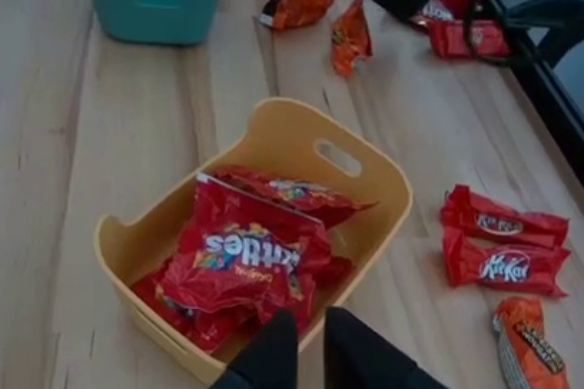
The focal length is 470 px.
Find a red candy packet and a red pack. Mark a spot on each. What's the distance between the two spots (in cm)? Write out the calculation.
Red candy packet: pixel (311, 198), depth ≈ 23.0 cm
Red pack: pixel (493, 222), depth ≈ 31.3 cm
Difference across the image ≈ 13.3 cm
Depth difference = 31.3 - 23.0 = 8.3 cm
Distance = sqrt(difference across the image^2 + depth difference^2) = sqrt(13.3^2 + 8.3^2) = 15.7 cm
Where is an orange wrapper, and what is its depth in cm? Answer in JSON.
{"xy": [533, 366], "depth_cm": 25.1}
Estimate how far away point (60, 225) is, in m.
0.27
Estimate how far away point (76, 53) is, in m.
0.35
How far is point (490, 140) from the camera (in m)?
0.38
